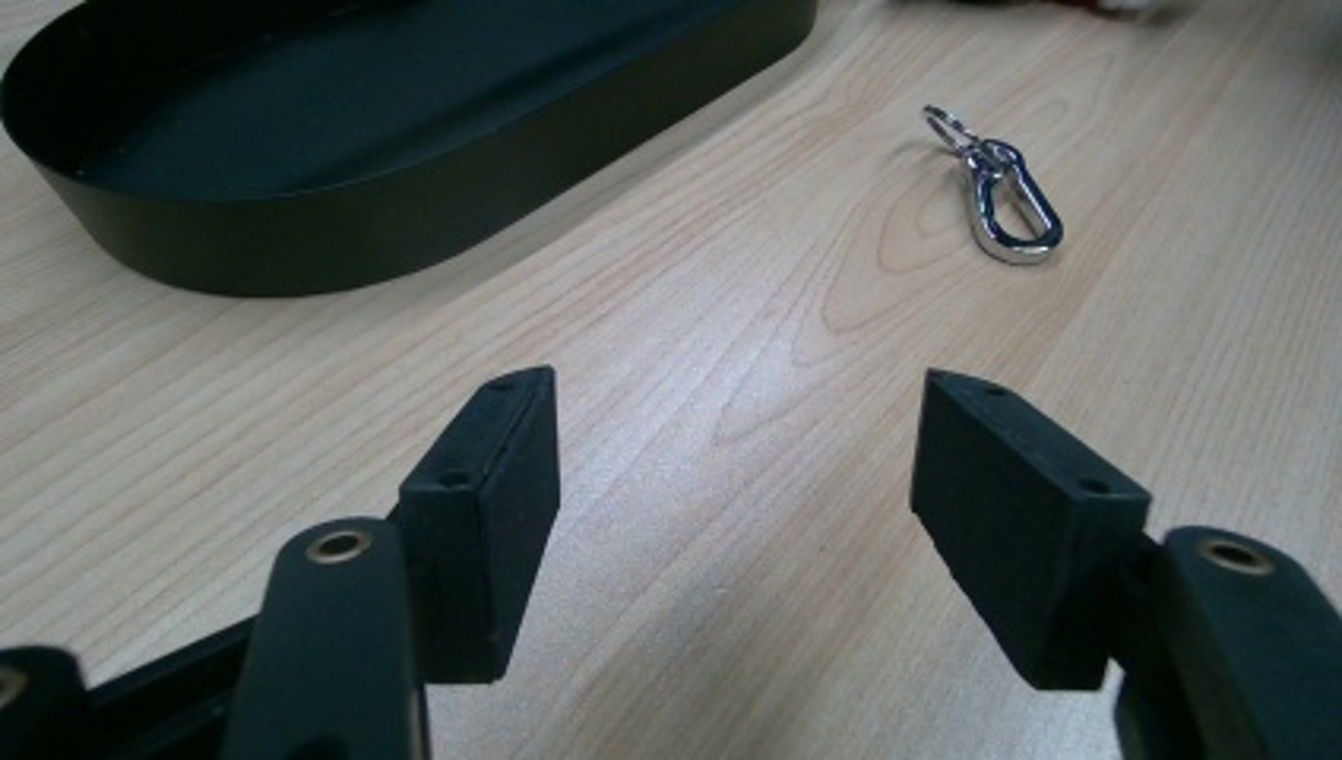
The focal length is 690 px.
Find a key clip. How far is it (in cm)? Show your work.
Pixel: (995, 163)
Edges: (949, 114), (1036, 261)
Span in pixels = sqrt((1036 - 949)^2 + (261 - 114)^2) = 171 px
Physical span: about 5.1 cm
Depth = focal length * physical span / span in pixels = 690 * 5.1 / 171 = 20.6 cm
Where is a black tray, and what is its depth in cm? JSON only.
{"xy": [286, 147], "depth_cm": 21.7}
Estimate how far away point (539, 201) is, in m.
0.204
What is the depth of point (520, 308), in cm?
17.9
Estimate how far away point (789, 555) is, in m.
0.139
